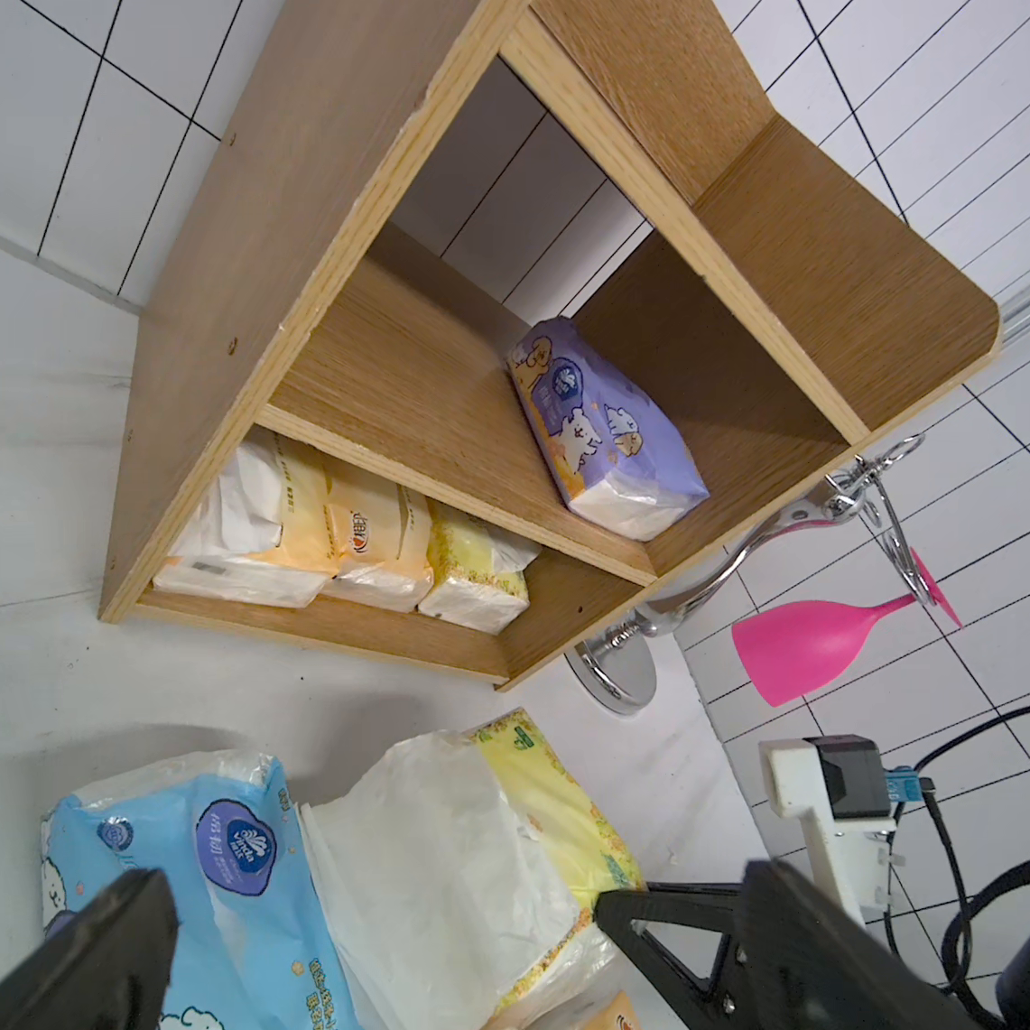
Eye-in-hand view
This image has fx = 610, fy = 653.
Estimate the purple pack near column 617, row 457's real width, not how big it looks in the image. Report lengths in inches. Return JSON.
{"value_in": 3.1}
what's the real distance the light blue pack near column 196, row 818 to the purple pack near column 617, row 457
Report lengths in inches. Return JSON.
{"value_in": 11.4}
How long is the purple pack near column 617, row 457, as best you can tell in inches? Return JSON.
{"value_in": 6.2}
